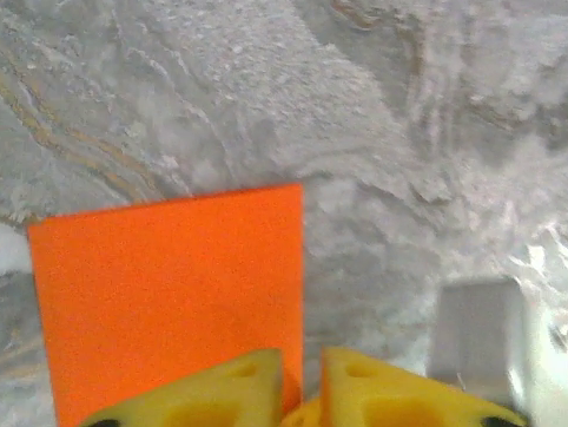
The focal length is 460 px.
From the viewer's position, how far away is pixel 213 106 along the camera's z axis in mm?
165

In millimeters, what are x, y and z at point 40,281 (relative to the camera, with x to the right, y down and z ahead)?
(-72, 20, 138)

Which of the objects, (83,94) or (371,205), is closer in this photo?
(83,94)

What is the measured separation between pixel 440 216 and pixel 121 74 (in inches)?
7.58

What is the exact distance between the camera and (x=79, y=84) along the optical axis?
136 millimetres

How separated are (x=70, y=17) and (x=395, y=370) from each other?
12.8 centimetres

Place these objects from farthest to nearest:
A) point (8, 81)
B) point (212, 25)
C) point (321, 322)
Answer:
point (321, 322) > point (212, 25) > point (8, 81)

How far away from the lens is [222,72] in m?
0.165

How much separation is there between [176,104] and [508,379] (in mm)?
128

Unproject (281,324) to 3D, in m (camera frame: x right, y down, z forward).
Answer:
(-0.001, 0.048, 0.201)

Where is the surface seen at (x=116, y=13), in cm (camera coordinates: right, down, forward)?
(-5.1, -6.1, 13.9)

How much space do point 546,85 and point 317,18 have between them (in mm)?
226

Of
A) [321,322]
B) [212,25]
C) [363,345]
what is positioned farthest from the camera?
[363,345]

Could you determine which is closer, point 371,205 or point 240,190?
point 240,190

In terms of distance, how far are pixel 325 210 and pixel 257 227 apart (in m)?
0.038

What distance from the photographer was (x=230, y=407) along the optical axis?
0.073m

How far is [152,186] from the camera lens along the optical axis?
6.13 inches

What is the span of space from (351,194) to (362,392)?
151 mm

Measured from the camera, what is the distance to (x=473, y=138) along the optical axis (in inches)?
10.88

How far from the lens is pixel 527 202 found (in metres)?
0.336

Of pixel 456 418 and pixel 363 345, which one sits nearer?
pixel 456 418

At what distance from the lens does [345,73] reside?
203 mm

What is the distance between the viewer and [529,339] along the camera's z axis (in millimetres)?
120
